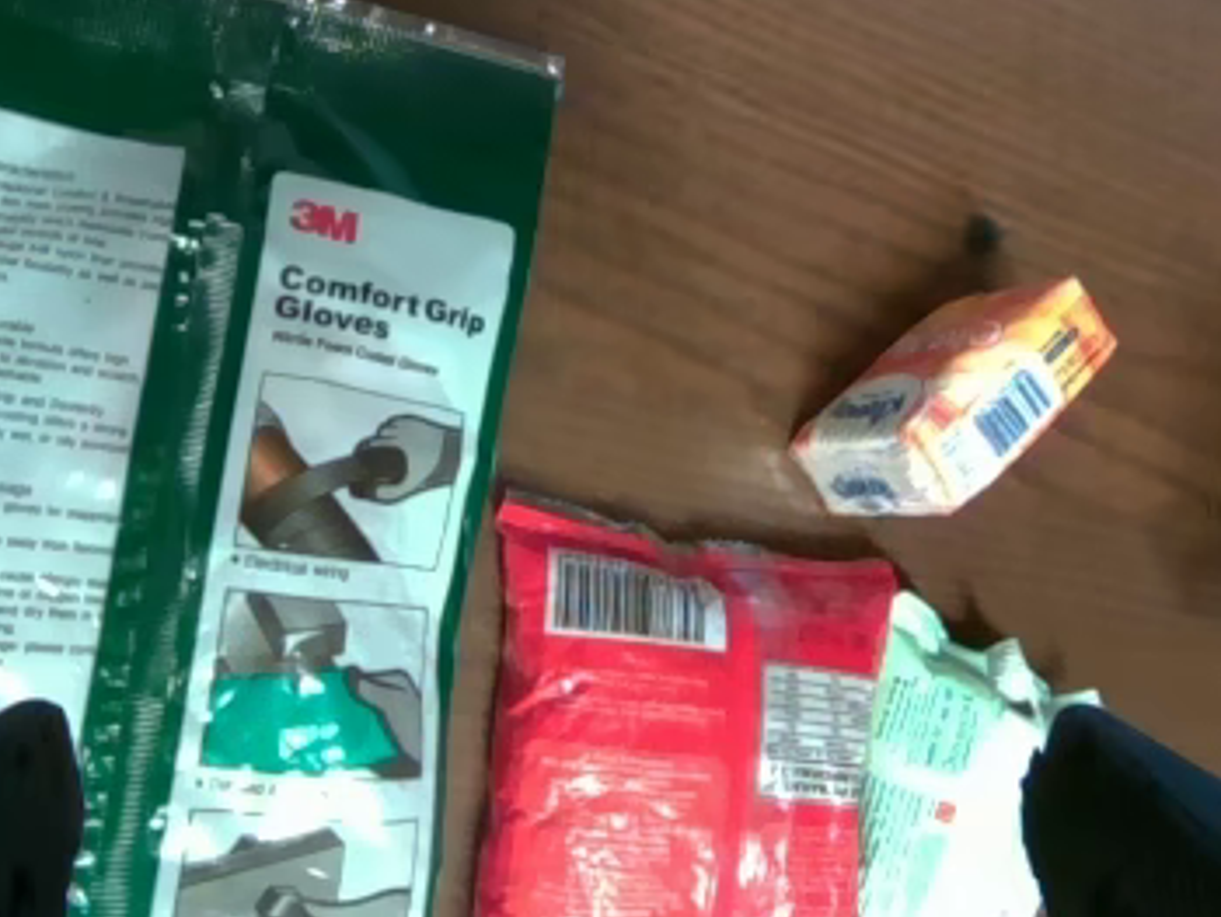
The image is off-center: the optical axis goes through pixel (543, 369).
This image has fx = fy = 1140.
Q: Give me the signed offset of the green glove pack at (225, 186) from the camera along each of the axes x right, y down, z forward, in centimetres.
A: (-7.2, -4.1, 25.5)
